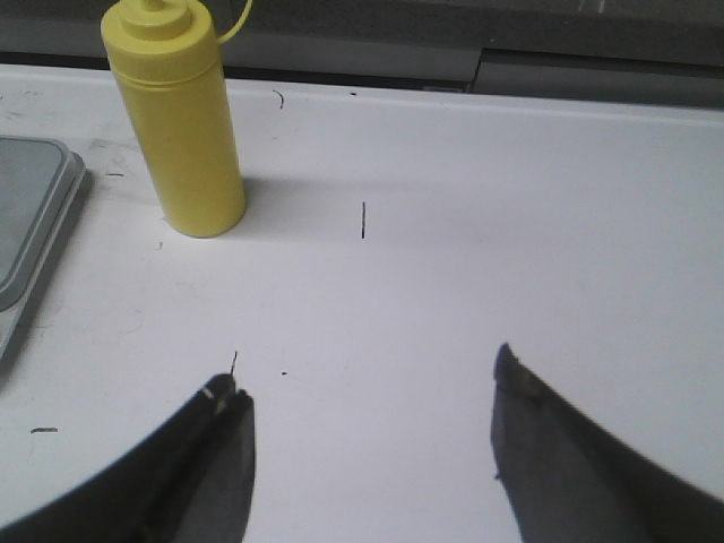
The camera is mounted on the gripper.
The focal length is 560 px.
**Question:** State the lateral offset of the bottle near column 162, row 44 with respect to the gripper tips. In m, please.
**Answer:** left by 0.110

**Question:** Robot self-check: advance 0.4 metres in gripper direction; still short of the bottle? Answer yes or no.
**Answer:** No.

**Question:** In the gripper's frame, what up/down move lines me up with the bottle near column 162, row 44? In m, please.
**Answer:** up by 0.072

